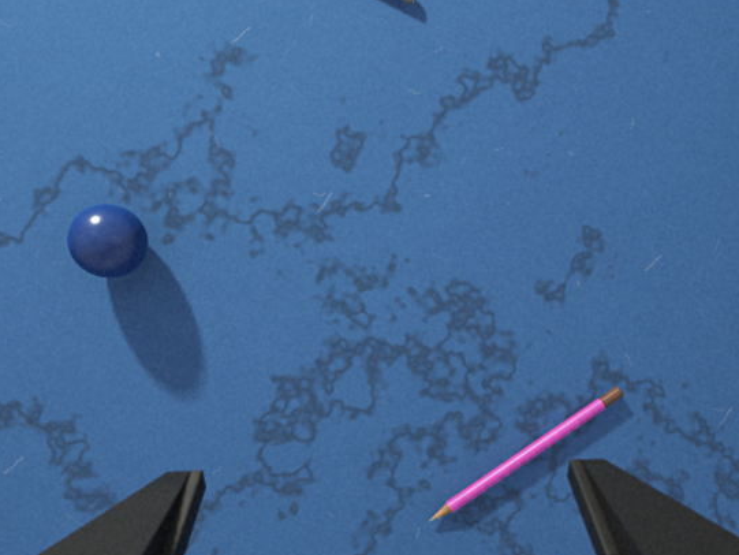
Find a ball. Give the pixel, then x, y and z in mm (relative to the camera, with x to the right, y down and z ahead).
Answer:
(107, 241), at (-144, -20, 350)

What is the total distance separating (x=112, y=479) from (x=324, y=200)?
21.8cm

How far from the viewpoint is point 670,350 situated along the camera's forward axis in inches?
15.69

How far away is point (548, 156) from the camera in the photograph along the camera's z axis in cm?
39.9

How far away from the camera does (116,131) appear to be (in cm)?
39.3

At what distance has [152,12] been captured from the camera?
395 millimetres

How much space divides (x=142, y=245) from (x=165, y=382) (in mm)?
87

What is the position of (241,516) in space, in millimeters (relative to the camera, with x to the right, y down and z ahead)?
(-81, 151, 390)

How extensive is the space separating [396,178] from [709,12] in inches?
9.13

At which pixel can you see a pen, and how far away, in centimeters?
(530, 451), 38.8 centimeters

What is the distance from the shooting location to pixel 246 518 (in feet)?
1.280

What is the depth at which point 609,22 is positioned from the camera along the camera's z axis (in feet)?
1.319

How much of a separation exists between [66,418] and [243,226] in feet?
0.530

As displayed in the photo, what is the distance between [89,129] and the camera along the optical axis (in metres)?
0.393

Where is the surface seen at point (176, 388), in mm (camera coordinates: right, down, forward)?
(-120, 70, 391)

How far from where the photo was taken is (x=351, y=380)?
0.393 m
